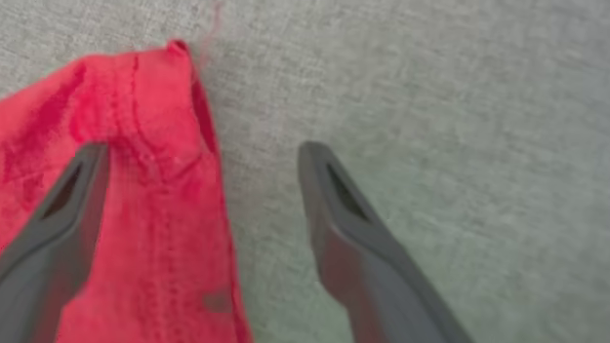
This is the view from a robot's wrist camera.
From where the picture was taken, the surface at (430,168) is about 5 in away.
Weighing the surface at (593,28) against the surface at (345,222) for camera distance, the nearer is the surface at (345,222).
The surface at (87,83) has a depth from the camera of 4 in.
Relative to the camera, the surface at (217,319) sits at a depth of 4 in.
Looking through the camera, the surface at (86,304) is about 4 in away.
